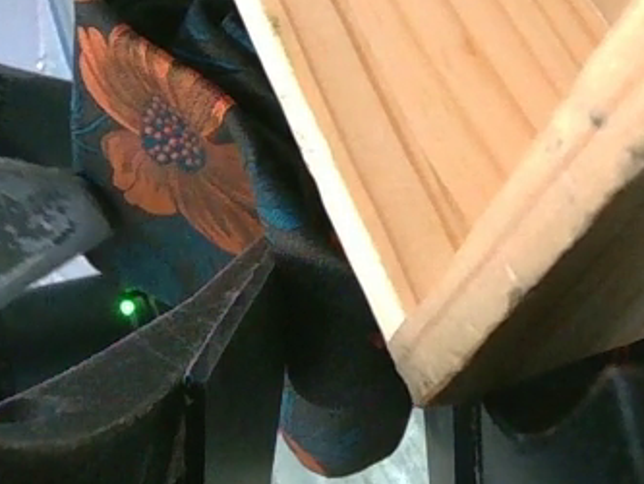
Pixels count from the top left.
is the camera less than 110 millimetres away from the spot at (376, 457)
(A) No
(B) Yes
(A)
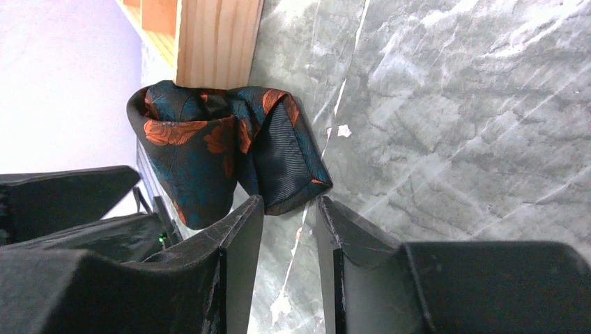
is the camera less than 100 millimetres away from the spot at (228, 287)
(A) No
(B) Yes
(B)
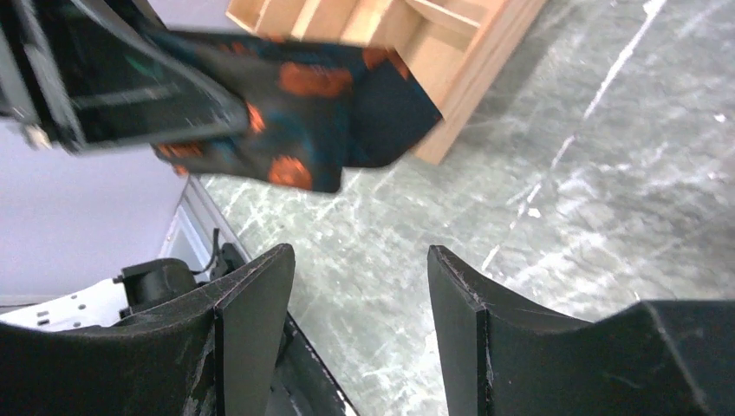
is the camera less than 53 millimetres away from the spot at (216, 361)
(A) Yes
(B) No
(B)
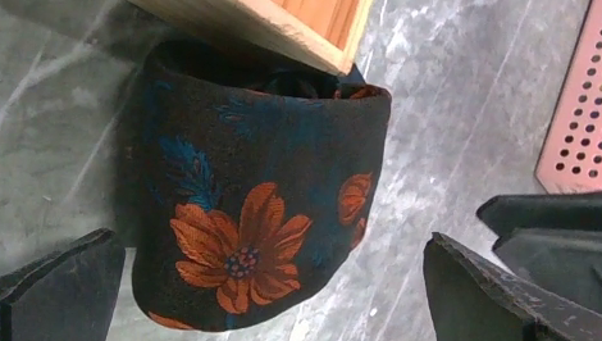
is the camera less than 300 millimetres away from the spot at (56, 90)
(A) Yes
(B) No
(A)
